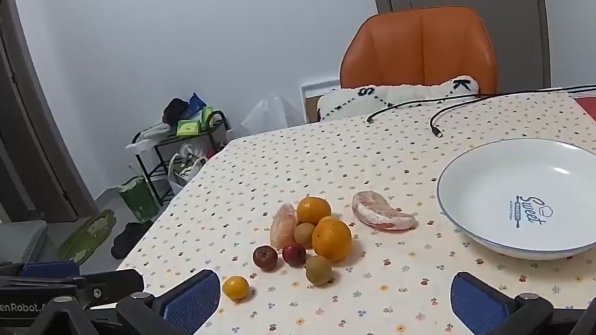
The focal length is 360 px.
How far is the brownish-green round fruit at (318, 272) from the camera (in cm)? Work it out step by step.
Actual size ≈ 2.8 cm
Edges: (316, 255), (320, 285)
Size in pixels = √((320 − 316)² + (285 − 255)²) = 30 px
Distance = focal length × actual size ÷ size in pixels = 360 × 2.8 ÷ 30 = 33.6 cm
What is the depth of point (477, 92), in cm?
84.5
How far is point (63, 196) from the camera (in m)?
2.358
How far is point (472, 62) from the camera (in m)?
0.865
